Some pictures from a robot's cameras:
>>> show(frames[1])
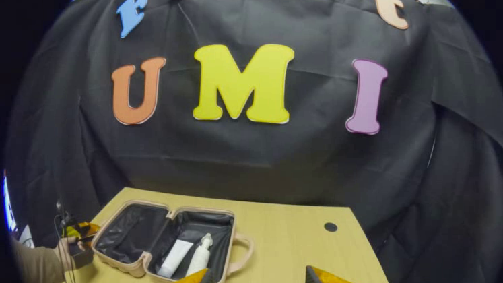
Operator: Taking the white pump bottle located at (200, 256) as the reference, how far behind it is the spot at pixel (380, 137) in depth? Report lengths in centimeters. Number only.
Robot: 30.5
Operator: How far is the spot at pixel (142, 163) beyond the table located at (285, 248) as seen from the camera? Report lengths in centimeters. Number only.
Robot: 32.9
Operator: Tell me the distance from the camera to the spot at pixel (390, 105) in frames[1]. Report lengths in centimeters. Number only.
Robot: 78.0
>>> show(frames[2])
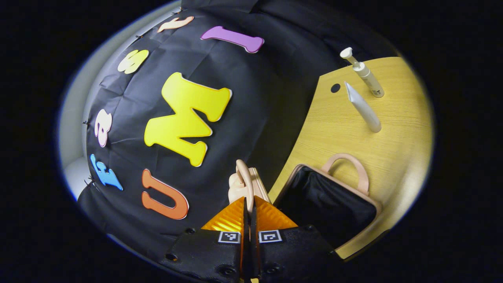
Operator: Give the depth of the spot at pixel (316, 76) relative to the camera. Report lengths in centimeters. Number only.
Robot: 48.0
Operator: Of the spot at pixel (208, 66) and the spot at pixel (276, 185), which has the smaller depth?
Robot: spot at pixel (208, 66)
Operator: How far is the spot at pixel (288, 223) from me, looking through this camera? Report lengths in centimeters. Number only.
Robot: 7.6
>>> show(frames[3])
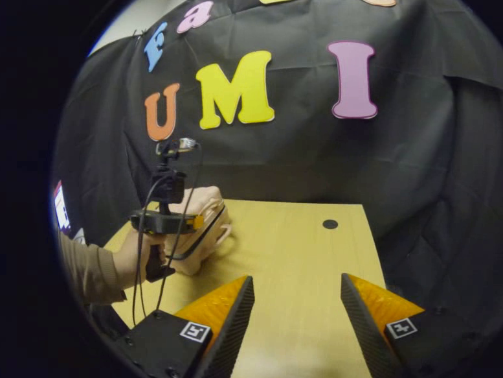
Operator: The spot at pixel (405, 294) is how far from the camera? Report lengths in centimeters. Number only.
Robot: 81.8
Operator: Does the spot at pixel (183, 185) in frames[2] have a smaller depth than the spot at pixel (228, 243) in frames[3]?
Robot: Yes.
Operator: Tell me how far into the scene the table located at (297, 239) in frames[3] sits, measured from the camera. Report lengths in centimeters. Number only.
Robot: 68.3
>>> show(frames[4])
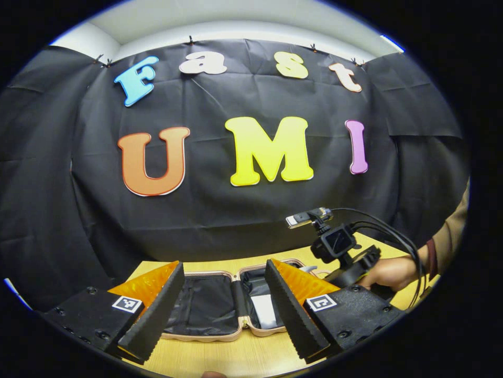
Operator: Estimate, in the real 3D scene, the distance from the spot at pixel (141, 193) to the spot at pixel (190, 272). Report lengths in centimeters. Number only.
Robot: 35.7
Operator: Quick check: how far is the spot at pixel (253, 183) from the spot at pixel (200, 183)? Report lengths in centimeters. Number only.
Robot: 18.3
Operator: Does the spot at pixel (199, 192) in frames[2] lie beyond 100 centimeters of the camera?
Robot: No.
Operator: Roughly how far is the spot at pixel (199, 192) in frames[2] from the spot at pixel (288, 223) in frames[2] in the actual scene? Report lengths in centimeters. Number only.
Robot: 44.1
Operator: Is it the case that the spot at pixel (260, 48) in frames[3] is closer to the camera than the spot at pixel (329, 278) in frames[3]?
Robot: No.
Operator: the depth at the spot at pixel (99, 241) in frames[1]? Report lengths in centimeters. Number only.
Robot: 49.2
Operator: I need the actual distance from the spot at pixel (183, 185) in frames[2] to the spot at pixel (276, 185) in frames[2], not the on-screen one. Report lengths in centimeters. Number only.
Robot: 38.0
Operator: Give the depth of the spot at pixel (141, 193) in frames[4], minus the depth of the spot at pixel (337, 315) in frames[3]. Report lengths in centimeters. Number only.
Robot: 11.7
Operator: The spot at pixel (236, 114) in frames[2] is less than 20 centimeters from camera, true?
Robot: No.
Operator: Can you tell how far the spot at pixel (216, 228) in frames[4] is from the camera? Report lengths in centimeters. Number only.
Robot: 55.8
